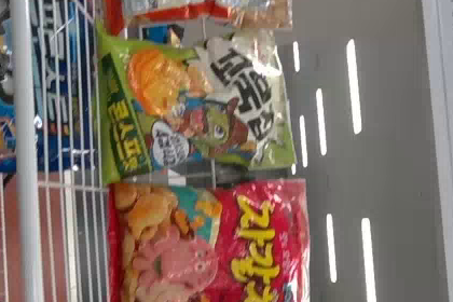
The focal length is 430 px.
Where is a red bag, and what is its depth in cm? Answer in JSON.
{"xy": [201, 257], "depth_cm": 40.8}
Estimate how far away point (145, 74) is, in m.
0.408
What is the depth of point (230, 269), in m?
0.414
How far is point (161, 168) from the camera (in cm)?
42.1
